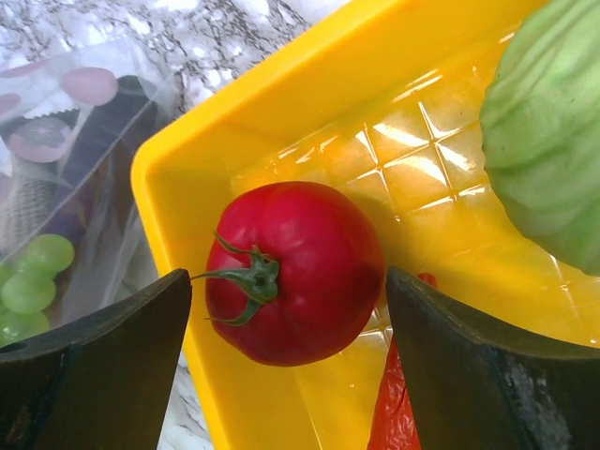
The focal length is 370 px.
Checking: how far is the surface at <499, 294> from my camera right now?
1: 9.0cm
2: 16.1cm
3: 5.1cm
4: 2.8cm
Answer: 2
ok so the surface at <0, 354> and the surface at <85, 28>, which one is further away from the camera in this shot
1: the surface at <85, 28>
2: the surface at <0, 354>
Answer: 1
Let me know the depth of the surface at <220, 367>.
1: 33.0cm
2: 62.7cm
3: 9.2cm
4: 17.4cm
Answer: 4
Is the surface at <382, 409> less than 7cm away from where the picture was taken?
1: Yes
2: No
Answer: 2
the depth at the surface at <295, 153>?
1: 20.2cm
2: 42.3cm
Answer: 1
